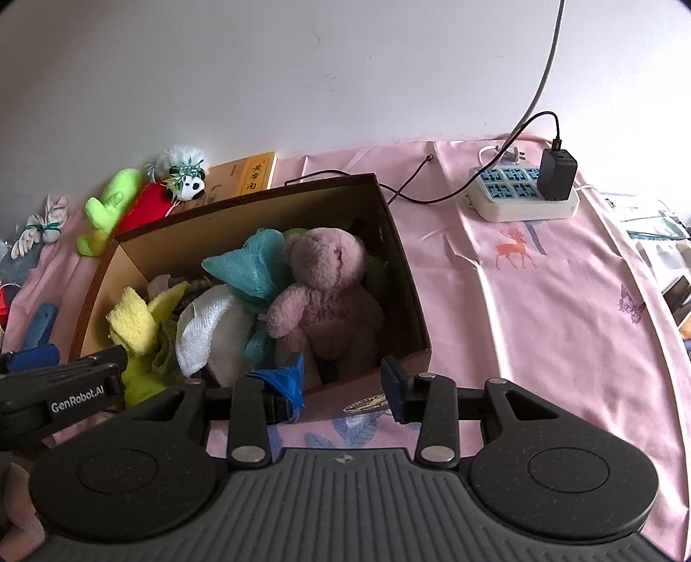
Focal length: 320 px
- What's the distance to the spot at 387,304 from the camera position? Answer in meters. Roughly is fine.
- The image puts the spot at 387,304 at a depth of 0.31 m.
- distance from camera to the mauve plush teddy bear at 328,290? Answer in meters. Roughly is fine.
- From the viewpoint of this photo, the mauve plush teddy bear at 328,290 is 0.26 m away.
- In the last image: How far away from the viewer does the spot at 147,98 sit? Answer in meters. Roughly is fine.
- The distance from the camera to the spot at 147,98 comes out to 0.43 m.
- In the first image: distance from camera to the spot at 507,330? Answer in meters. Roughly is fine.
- The scene depth at the spot at 507,330 is 0.31 m.
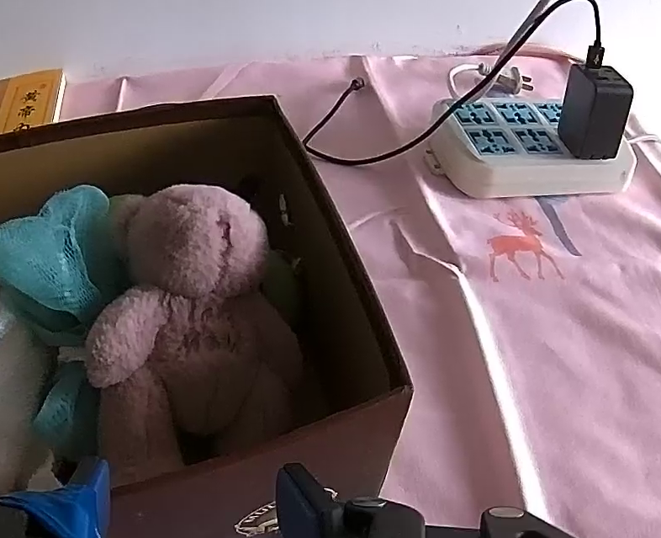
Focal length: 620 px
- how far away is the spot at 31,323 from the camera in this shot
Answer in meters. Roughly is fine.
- The spot at 31,323 appears at a camera distance of 0.26 m.
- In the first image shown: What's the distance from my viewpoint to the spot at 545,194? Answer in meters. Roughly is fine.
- Along the camera's viewing axis, the spot at 545,194 is 0.37 m out.
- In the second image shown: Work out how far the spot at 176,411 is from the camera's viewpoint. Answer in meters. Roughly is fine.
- The spot at 176,411 is at a depth of 0.25 m.
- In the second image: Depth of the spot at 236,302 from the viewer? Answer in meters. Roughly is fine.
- In camera coordinates, the spot at 236,302 has a depth of 0.27 m.
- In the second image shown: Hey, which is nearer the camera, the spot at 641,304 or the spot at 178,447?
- Comparing the spot at 641,304 with the spot at 178,447, the nearer to the camera is the spot at 178,447.
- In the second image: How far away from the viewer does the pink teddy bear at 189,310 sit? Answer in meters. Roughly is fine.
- Seen from the camera, the pink teddy bear at 189,310 lies at a depth of 0.26 m.
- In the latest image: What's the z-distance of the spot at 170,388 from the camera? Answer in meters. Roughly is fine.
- Looking through the camera, the spot at 170,388 is about 0.25 m away.
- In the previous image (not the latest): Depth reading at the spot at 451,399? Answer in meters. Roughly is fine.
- The z-distance from the camera to the spot at 451,399 is 0.08 m.
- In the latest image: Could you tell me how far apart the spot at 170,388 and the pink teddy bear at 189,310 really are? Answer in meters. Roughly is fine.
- The spot at 170,388 and the pink teddy bear at 189,310 are 0.03 m apart.
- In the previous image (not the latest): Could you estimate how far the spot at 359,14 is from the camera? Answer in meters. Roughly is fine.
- Looking through the camera, the spot at 359,14 is about 0.36 m away.
